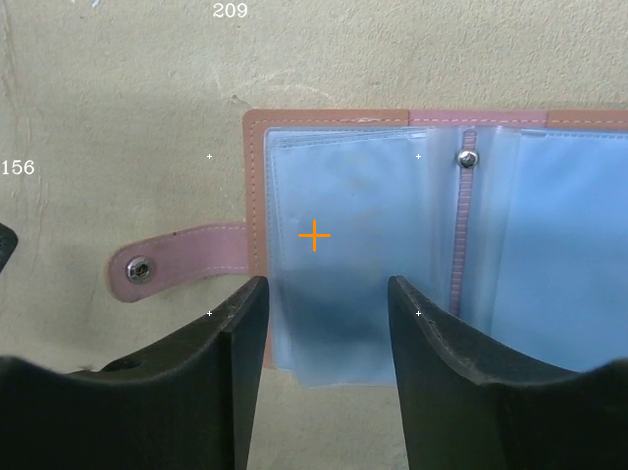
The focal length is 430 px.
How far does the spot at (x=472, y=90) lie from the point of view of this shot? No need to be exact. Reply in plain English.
Around 14 cm.
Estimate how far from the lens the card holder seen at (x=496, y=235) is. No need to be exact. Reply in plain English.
It's about 14 cm away.
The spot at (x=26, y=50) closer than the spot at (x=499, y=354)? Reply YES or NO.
NO
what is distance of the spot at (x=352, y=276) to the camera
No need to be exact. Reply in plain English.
Roughly 15 cm.
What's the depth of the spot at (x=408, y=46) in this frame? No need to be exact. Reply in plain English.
Around 14 cm.
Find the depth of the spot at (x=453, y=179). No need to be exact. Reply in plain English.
It's about 14 cm away.
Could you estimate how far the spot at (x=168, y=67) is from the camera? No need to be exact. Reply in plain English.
About 16 cm from the camera.
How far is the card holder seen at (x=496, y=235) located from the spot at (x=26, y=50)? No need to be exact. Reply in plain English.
19 cm or so.
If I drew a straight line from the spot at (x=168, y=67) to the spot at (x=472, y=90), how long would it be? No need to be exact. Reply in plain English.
Roughly 11 cm in a straight line.
